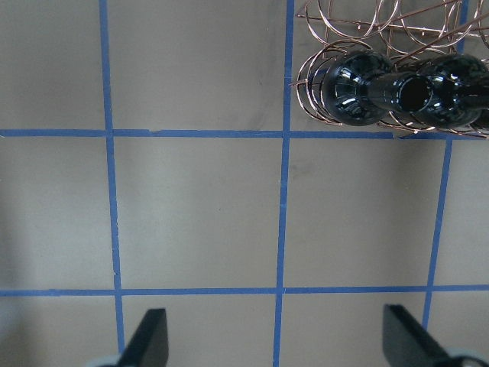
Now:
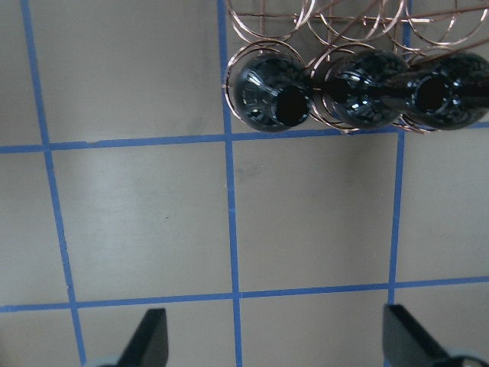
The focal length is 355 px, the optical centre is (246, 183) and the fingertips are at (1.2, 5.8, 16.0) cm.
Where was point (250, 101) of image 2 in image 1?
[341, 94]
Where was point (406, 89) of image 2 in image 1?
out of view
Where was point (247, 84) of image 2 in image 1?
[340, 79]
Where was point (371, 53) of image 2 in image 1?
[449, 57]
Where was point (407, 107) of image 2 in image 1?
out of view
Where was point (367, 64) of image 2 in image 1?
[449, 67]
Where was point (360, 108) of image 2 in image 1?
[440, 107]
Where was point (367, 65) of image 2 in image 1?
[451, 67]
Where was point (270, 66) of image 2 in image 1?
[362, 62]
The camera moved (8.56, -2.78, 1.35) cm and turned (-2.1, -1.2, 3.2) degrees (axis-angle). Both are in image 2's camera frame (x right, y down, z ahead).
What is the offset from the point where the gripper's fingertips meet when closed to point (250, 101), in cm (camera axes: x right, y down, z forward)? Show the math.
Match in image 1: (341, 94)
Lens distortion: small
Without the rotation = (341, 94) rotated by (2.1, 1.2, -3.2) degrees = (344, 74)
Disparity in x = 344 - 250 = 94 px
Pixels from centre = 344 - 246 = 98 px
Depth = (focal length × move right - pixels from centre × move ahead) / disparity = (355 × 8.56 - 98 × 1.35) / 94 = (3038.8 - 132.3) / 94 = 2906.5 / 94 = 30.9 cm
Right of the camera = (x - centre x) × depth / focal length = (250 - 246) × 30.9 / 355 = 0.3 cm
Down from the camera = (y - centre y) × depth / focal length = (101 - 183) × 30.9 / 355 = -7.1 cm
From the fingertips = (right, down, depth) - fingertips = (0.3, -7.1, 30.9) - (1.2, 5.8, 16.0) = (-0.9, -12.9, 14.9) cm
Between the fingers? no
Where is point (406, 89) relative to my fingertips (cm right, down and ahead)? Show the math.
Match in image 1: out of view, so can't triangulate
Depth ≈ 26.7 cm
Right of the camera = (x - centre x) × depth / focal length = (406 - 246) × 26.7 / 355 = 12.0 cm
Down from the camera = (y - centre y) × depth / focal length = (89 - 183) × 26.7 / 355 = -7.1 cm
From the fingertips = (right, down, depth) - fingertips = (12.0, -7.1, 26.7) - (1.2, 5.8, 16.0) = (10.8, -12.9, 10.7) cm
Between the fingers? no
